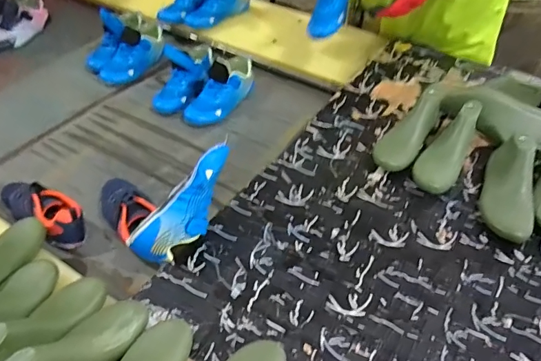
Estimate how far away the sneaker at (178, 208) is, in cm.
69.0
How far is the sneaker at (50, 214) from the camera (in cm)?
78.8
